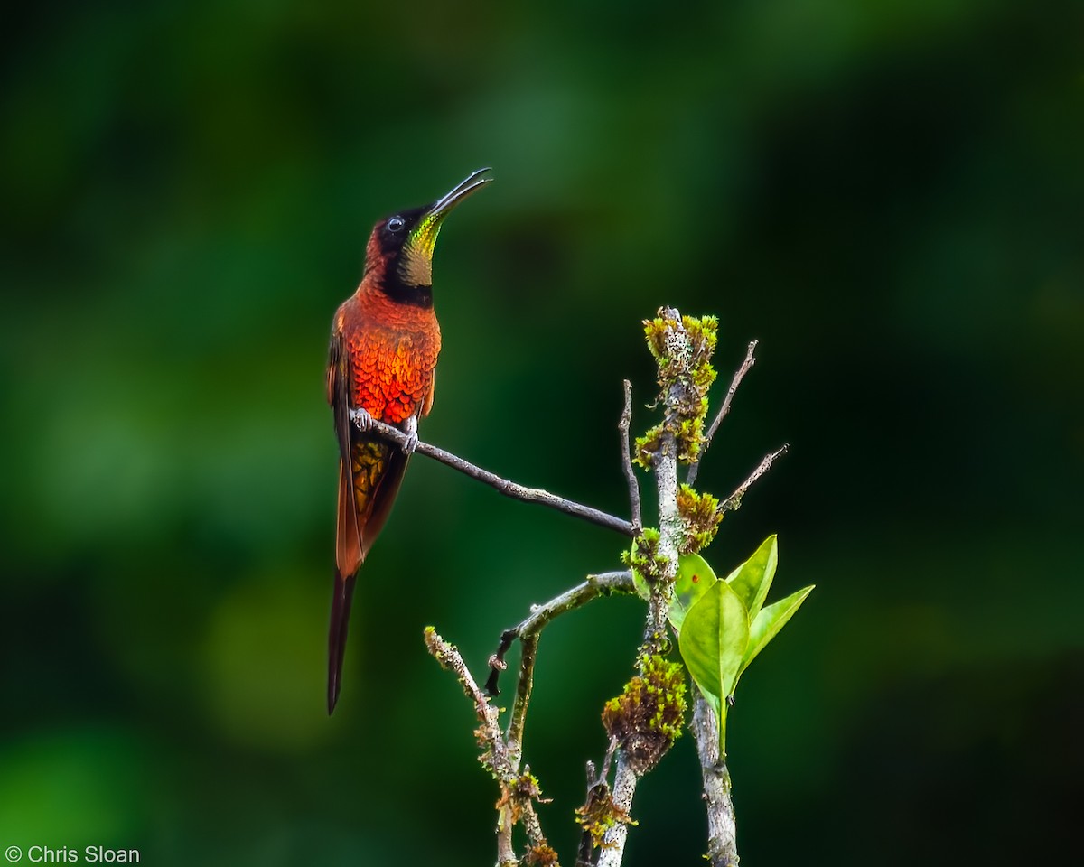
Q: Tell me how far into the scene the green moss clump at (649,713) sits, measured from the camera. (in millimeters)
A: 662
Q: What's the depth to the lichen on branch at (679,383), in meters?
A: 0.717
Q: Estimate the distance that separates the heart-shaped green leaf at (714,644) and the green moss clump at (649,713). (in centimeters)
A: 3.0
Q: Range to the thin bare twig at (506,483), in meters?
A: 0.725
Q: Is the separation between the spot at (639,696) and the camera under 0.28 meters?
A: No.
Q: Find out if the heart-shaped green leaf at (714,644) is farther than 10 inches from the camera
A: Yes.
